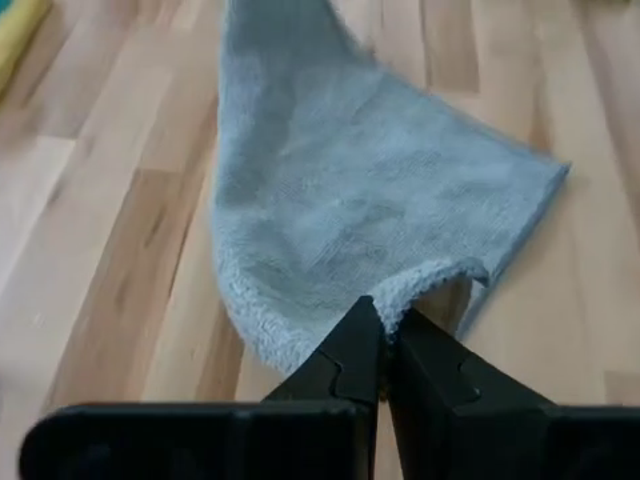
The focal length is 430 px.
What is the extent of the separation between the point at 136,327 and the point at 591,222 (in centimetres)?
26.9

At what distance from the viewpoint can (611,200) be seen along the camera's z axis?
0.859 ft

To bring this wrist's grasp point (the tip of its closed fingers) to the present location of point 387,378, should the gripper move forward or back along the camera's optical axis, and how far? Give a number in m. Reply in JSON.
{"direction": "back", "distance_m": 0.020}

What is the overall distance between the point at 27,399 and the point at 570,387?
10.47 inches

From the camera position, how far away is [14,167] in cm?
28.2

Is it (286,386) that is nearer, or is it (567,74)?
(286,386)

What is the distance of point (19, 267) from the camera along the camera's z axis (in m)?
0.25

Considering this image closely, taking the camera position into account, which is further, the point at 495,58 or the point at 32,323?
the point at 495,58

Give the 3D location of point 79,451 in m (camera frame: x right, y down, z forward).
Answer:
(-0.019, 0.017, 0.036)

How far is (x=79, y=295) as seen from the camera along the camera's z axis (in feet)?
0.79

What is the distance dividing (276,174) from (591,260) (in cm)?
19.3

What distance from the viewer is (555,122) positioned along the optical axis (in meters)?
0.29

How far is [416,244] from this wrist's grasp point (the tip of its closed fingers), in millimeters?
134

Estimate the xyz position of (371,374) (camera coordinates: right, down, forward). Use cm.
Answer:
(0.8, 2.1, 6.6)

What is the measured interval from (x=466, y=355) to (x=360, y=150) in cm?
21.3

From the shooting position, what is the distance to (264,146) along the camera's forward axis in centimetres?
26.9

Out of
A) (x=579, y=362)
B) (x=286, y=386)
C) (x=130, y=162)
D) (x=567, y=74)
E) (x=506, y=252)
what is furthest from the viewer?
(x=567, y=74)

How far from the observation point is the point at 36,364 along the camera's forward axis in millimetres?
222

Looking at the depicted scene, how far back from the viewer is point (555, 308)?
228mm

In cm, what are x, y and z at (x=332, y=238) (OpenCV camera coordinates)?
(0.7, -0.1, 23.4)

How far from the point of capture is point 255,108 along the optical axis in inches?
10.93

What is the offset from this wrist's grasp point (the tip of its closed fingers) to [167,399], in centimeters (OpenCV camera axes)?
(-9.1, 5.7, 10.3)

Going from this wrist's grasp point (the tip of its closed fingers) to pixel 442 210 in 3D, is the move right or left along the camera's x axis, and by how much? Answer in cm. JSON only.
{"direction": "right", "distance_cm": 5.4}

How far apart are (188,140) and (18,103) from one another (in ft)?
0.41

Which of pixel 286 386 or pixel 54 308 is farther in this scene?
pixel 54 308

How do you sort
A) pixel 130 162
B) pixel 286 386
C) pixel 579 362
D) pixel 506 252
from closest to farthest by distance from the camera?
pixel 286 386
pixel 579 362
pixel 506 252
pixel 130 162

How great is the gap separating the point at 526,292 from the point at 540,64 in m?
0.20
